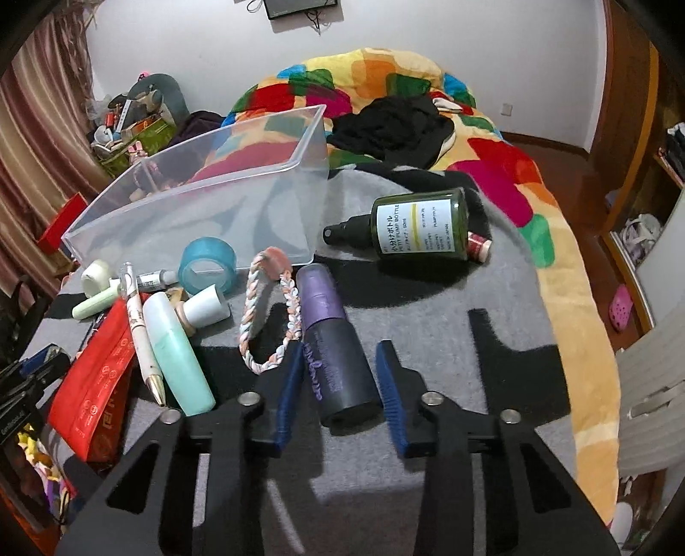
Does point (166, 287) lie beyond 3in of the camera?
Yes.
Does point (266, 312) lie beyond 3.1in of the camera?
Yes.
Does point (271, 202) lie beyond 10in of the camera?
No.
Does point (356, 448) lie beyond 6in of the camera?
No.
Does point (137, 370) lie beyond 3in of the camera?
Yes.
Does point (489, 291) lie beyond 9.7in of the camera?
No.
